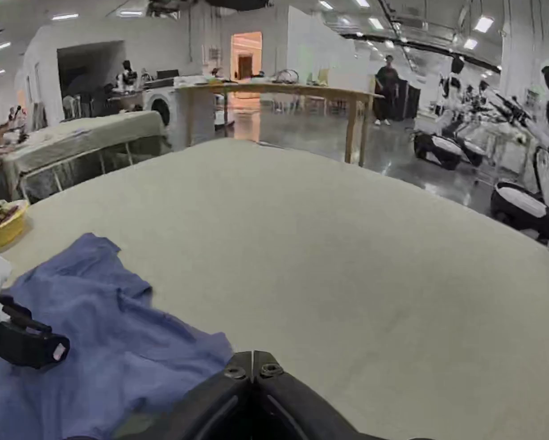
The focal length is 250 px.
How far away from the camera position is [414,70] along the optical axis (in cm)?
539.3

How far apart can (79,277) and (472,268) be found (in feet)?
2.456

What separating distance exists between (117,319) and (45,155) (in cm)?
149.9

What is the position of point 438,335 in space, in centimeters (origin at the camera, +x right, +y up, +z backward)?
(23.8, -15.5, -28.8)

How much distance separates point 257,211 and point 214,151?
58.3 centimetres

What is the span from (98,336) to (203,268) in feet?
0.632

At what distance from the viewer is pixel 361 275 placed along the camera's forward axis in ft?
1.298

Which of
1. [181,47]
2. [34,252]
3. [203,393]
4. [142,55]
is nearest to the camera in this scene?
[203,393]

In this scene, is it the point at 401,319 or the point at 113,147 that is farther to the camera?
the point at 113,147

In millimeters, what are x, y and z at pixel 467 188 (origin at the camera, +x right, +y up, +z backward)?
(2263, 429, -2429)

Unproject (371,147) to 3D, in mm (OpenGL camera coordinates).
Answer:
(1436, 1086, -3520)

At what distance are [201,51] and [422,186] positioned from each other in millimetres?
6966

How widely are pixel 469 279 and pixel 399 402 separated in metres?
0.322

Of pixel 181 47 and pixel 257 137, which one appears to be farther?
pixel 181 47

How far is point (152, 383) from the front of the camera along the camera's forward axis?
7.98 inches

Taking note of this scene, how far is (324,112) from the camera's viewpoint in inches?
234.45

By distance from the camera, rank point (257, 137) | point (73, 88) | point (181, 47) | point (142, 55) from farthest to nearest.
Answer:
point (181, 47) > point (142, 55) > point (73, 88) > point (257, 137)

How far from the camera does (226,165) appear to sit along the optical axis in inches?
34.17

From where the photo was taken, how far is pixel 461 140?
136.60 inches

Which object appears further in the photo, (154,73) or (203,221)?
(154,73)

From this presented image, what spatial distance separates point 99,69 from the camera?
15.492 feet

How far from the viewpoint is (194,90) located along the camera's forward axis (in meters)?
2.081

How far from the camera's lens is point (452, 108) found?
260.3 centimetres
